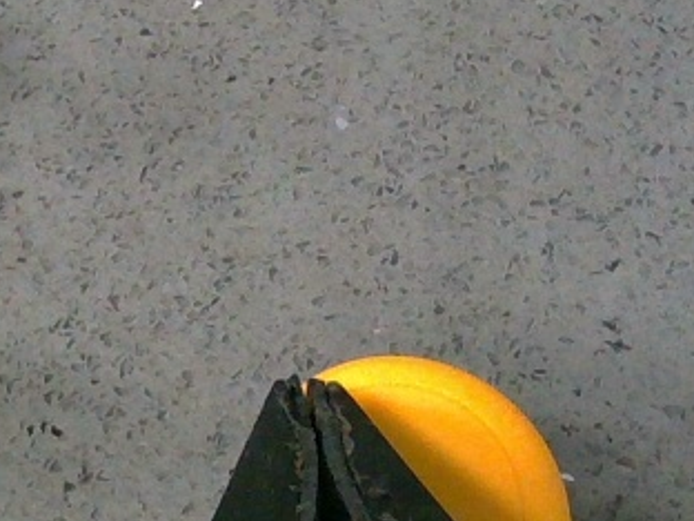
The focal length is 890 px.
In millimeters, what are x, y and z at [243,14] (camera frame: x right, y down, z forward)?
(-28, -67, 239)

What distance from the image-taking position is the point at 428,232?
0.675 ft

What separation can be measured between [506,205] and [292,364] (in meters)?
0.061

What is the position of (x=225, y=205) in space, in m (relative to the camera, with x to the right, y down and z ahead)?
(-0.029, -0.013, 0.211)

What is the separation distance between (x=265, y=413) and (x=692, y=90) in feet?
0.542

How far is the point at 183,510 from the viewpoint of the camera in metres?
0.180

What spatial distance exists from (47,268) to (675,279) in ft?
0.458

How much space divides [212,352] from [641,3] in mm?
139

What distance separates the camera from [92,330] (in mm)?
198

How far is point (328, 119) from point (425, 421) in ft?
0.420

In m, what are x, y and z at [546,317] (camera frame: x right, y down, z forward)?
(0.041, 0.012, 0.196)

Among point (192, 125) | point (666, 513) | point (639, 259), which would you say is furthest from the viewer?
point (192, 125)

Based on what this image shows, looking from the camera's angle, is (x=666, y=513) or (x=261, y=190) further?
(x=261, y=190)

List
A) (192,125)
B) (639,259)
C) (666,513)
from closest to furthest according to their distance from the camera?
(666,513)
(639,259)
(192,125)

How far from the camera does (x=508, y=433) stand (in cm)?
10.6

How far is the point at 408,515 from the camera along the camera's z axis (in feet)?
0.260

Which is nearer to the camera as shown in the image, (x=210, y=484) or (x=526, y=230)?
(x=210, y=484)

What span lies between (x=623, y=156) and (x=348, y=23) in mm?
77

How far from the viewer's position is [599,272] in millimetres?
200

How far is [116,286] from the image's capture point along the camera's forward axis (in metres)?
0.202

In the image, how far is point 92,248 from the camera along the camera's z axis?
8.16 inches

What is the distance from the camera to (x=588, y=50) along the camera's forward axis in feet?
0.744
